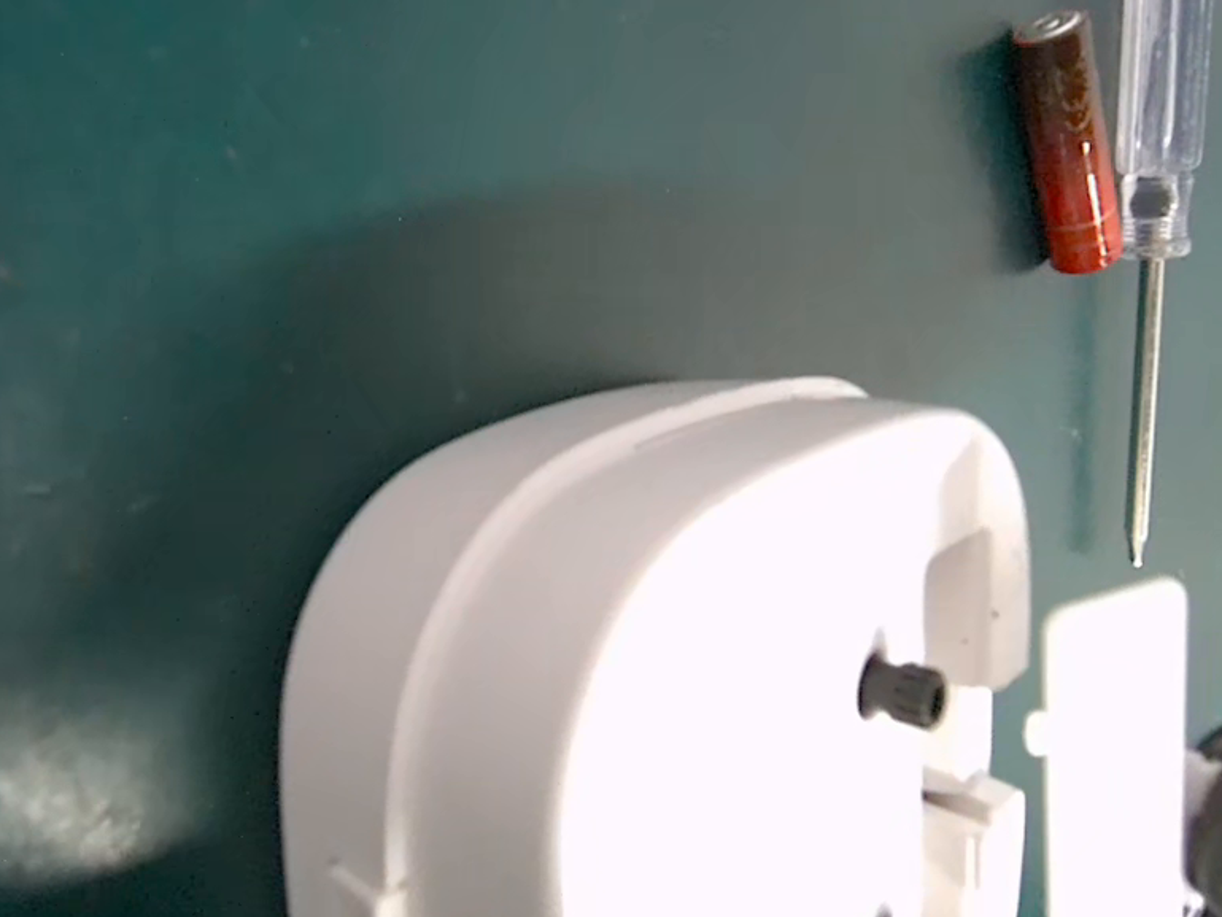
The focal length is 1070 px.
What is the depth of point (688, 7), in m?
0.13
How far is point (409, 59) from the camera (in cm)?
10.5
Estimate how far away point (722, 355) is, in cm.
14.6
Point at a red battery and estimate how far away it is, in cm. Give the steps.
Pixel: (1054, 70)
Endpoints: (1045, 18), (1088, 273)
Span in the image = √((1088 − 1045)² + (273 − 18)²) = 259 px
True span ≈ 4.8 cm
Depth = focal length × true span ÷ span in the image = 1070 × 4.8 ÷ 259 = 19.8 cm
